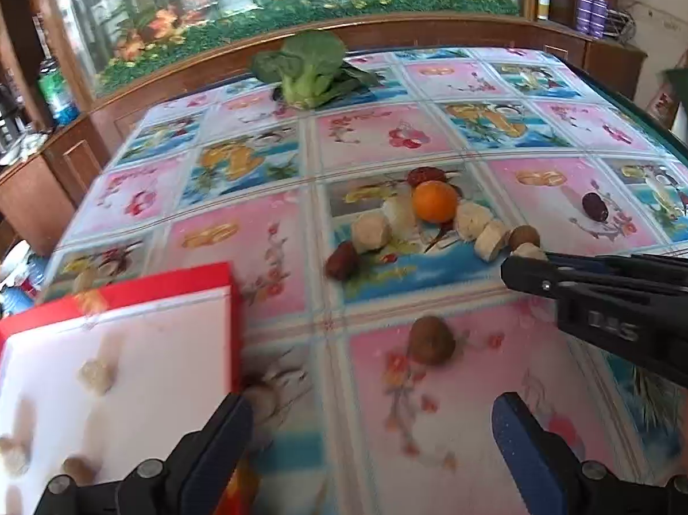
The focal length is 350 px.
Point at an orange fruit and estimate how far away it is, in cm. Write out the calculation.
Pixel: (433, 197)
Endpoints: (412, 197), (457, 206)
Size in pixels = √((457 − 412)² + (206 − 197)²) = 46 px
Physical size ≈ 3.1 cm
Depth = focal length × physical size / size in pixels = 350 × 3.1 / 46 = 23.6 cm
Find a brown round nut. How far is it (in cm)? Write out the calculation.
Pixel: (433, 342)
Endpoints: (431, 316), (431, 365)
Size in pixels = 365 − 316 = 49 px
Physical size ≈ 2.5 cm
Depth = focal length × physical size / size in pixels = 350 × 2.5 / 49 = 17.9 cm
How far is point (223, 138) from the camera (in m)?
0.369
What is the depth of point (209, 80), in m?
0.957
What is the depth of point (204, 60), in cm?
89.1
